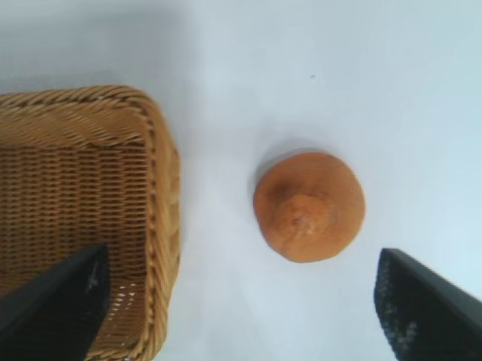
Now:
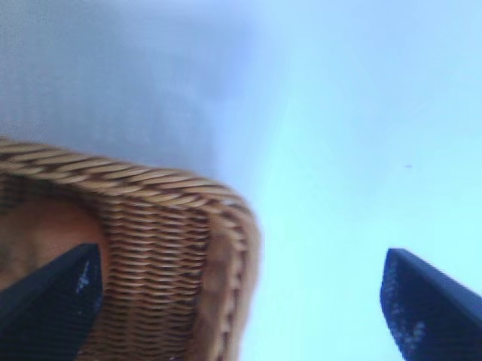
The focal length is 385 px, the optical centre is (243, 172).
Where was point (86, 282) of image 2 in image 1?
on the gripper
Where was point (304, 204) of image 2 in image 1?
[238, 123]
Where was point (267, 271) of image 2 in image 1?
[221, 186]
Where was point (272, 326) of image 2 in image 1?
[235, 233]
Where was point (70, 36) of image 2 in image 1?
[54, 42]
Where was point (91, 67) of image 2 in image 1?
[70, 59]
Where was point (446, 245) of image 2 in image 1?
[365, 131]
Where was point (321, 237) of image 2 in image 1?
[258, 148]
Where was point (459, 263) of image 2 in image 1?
[382, 145]
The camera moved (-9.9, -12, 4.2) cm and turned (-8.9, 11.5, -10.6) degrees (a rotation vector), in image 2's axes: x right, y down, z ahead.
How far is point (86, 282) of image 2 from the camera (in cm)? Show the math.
Match in image 1: it moves with the camera, so can't triangulate
Depth: about 10.9 cm
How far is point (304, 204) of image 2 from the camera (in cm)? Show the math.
Match in image 1: (238, 123)
Lens distortion: small
With the camera's turn undone = (238, 123) rotated by (8.9, -11.5, 10.6) degrees = (174, 51)
Parallax in y = 51 - 204 = -153 px
Pixels from centre = 51 - 172 = -121 px
Depth = (focal length * move down - pixels from centre * move ahead) / parallax = (385 * (-12) - (-121) * 4.2) / (-153) = (-4620 - (-508.2)) / (-153) = -4111.8 / (-153) = 26.9 cm
